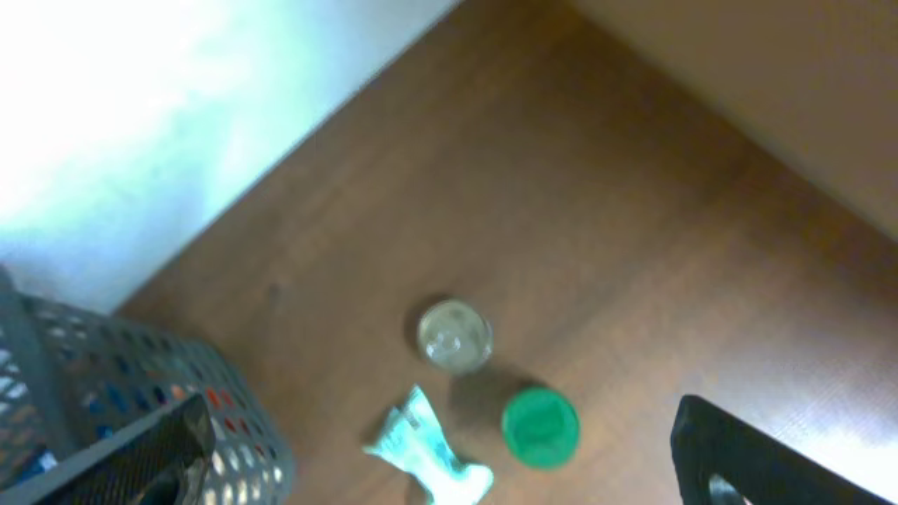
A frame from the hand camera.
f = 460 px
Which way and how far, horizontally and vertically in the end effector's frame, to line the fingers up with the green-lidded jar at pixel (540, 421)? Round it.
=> Right by 8 centimeters; down by 22 centimeters.
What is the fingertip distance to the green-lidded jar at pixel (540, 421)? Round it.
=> Roughly 33 centimeters.
